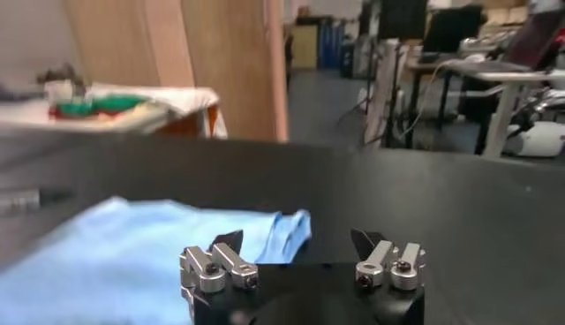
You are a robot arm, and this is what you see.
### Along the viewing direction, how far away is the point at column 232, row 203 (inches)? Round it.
17 inches.

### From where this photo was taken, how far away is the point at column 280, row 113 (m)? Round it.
1.73 meters.

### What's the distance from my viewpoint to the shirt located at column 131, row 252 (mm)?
322 millimeters.

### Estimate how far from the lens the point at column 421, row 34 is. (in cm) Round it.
180 centimeters.

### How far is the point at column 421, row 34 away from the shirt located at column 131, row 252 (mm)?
2023 millimeters.

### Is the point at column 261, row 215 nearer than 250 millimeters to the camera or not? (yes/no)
No.

